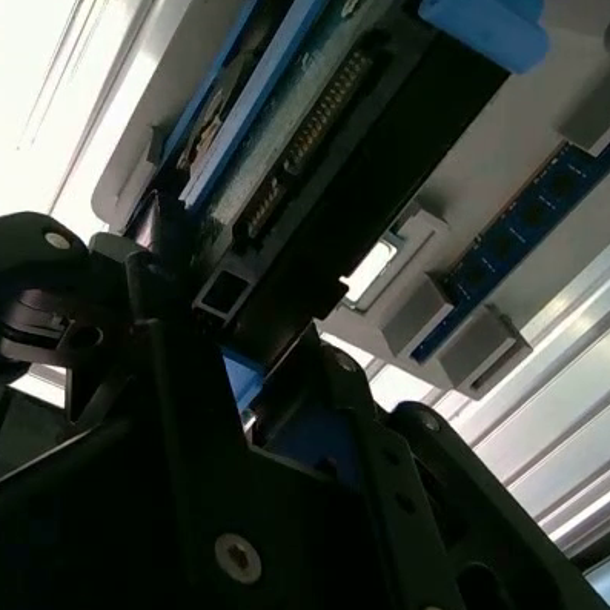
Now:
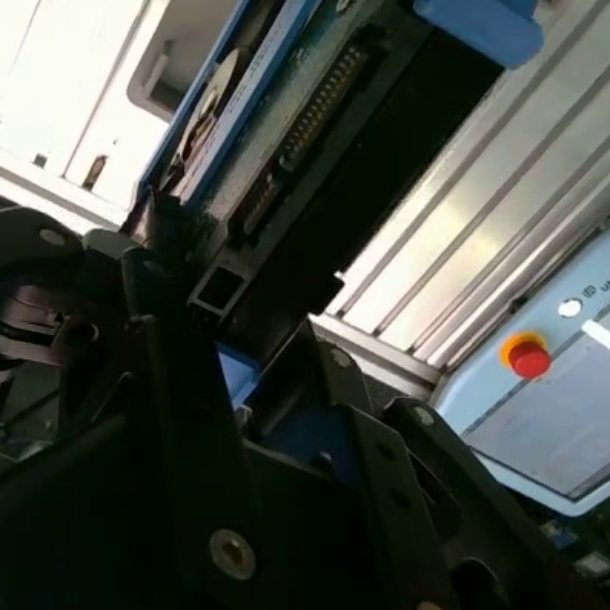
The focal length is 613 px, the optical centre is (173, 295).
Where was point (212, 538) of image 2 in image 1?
on the gripper
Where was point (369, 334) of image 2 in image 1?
hidden
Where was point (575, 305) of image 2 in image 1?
out of view
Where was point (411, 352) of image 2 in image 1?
hidden
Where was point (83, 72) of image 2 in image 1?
[22, 170]
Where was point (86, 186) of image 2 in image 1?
hidden
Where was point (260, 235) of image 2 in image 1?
moved
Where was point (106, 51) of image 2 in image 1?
[58, 138]
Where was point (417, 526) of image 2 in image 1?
on the gripper
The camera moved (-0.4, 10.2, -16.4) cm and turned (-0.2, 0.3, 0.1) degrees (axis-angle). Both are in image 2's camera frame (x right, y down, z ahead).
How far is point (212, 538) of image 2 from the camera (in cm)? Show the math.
Same point in image 1: it moves with the camera, so can't triangulate
Depth by eye ≈ 6.5 cm
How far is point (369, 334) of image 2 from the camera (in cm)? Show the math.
Same point in image 1: hidden, so can't triangulate
Depth by eye ≈ 53.9 cm
